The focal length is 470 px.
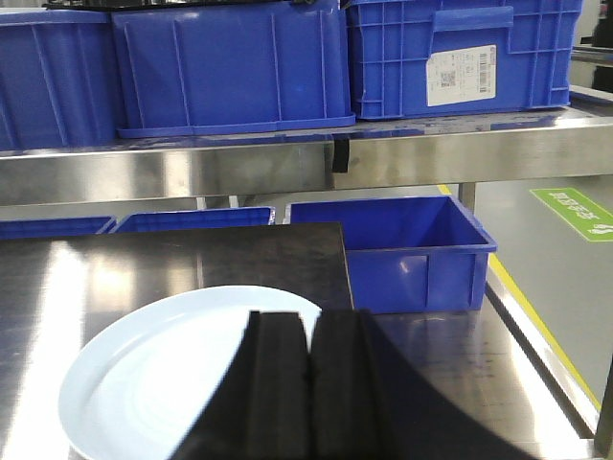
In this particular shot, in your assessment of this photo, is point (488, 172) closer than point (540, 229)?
Yes

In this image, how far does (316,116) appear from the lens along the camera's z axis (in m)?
0.683

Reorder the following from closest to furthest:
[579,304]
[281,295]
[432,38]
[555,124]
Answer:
1. [281,295]
2. [555,124]
3. [432,38]
4. [579,304]

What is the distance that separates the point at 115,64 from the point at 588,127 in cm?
61.8

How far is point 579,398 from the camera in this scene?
82.8 cm

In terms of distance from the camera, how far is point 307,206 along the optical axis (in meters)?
1.253

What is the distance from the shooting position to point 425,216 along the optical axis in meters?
1.259

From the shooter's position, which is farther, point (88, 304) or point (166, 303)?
point (88, 304)

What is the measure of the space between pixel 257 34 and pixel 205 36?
73 mm

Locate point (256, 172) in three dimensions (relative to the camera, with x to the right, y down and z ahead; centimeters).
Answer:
(-5.6, -4.9, 54.4)

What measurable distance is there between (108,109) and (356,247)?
784 mm

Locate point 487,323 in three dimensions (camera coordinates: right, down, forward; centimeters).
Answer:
(41.6, 24.9, 109.1)

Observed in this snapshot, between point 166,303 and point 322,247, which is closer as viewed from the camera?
point 166,303

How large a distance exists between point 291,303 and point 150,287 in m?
0.158

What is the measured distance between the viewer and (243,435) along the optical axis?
0.246 ft

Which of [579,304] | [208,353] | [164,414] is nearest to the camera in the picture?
[164,414]

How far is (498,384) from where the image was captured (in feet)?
2.987

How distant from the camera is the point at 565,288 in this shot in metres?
1.666

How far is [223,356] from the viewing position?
34.8cm

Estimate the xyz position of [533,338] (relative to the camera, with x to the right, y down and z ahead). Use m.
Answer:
(0.470, 0.255, 0.981)

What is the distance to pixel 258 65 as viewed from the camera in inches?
26.41

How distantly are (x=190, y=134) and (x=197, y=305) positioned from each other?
0.381 metres

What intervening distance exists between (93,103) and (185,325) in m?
0.393
